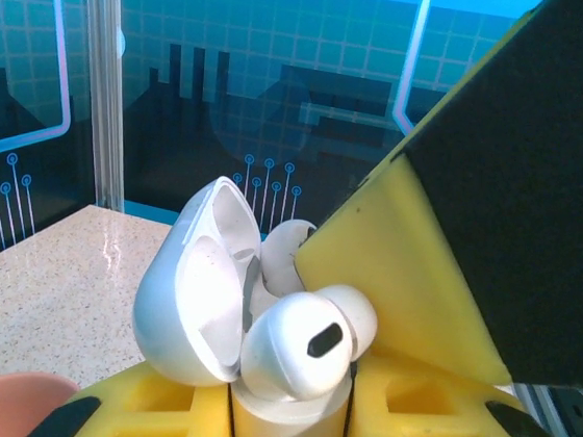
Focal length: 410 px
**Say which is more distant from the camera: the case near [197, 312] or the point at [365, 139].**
The point at [365, 139]

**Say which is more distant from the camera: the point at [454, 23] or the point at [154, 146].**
The point at [154, 146]

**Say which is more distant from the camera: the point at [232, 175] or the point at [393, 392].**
The point at [232, 175]

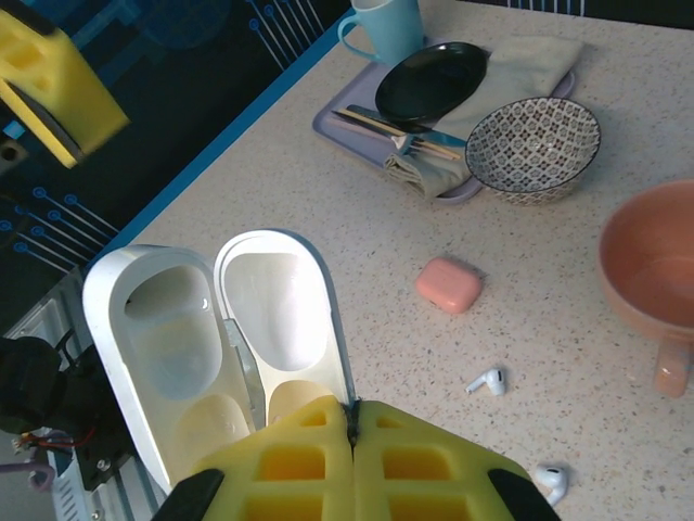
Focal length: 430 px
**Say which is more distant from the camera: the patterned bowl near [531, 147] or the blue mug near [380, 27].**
The blue mug

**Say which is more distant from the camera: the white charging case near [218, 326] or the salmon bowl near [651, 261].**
The salmon bowl

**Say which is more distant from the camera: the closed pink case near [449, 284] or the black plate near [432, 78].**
The black plate

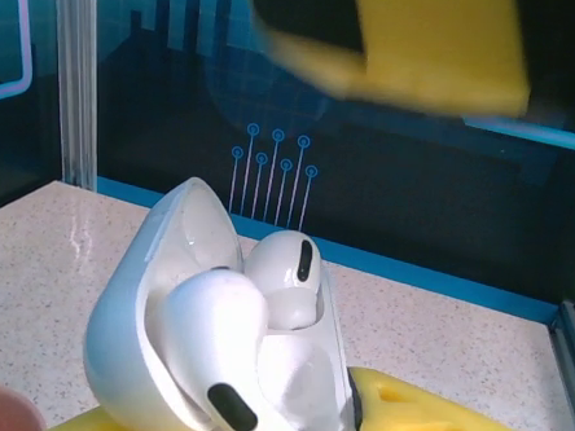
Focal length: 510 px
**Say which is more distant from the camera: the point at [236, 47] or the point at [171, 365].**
The point at [236, 47]

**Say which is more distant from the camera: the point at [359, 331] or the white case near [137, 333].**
The point at [359, 331]

